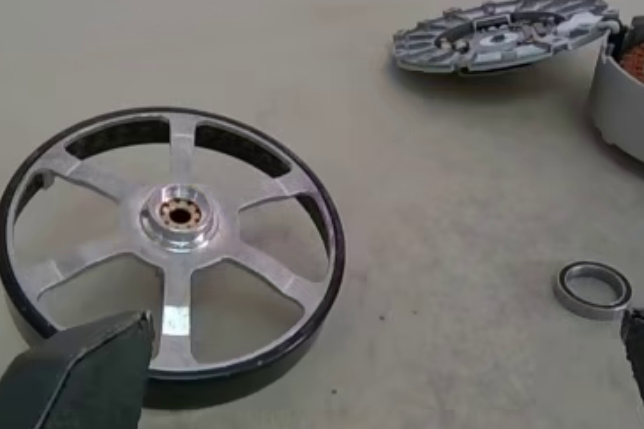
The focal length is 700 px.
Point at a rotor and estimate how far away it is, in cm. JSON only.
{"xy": [175, 237], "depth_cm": 15.0}
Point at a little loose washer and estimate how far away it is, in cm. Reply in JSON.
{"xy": [595, 288], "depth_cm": 18.6}
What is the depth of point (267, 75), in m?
0.272
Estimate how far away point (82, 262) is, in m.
0.146
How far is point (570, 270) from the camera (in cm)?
18.6
